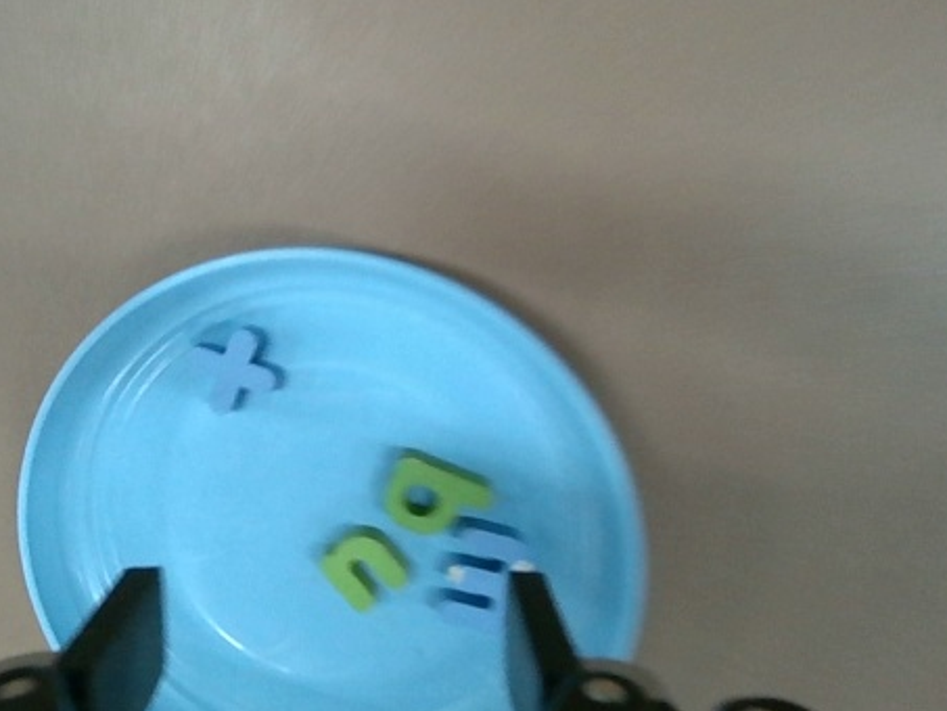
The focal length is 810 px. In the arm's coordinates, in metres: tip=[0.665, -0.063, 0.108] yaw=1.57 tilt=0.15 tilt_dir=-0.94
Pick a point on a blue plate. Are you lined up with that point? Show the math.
Blue plate: at (429, 517)
Going straight down, the gripper lands at: (389, 461)
Offset right in the image ≈ 0.013 m
Offset up in the image ≈ -0.016 m
Image right, in the arm's axes = (cos(yaw), sin(yaw)) = (cos(1.57), sin(1.57)) = (0.001, 1.000)
Image up, in the arm's axes = (-sin(yaw), cos(yaw)) = (-1.000, 0.001)
Move = offset right · image right + offset up · image up = 0.013 · (0.001, 1.000) + (-0.016) · (-1.000, 0.001) = (0.016, 0.013) m
New position = tip + move = (0.665, -0.063) + (0.016, 0.013) = (0.681, -0.050) m
Distance to move = √(0.016² + 0.013²) = 0.021 m
Lined up (within 0.02 m)? 0.021 ≥ 0.02, so no
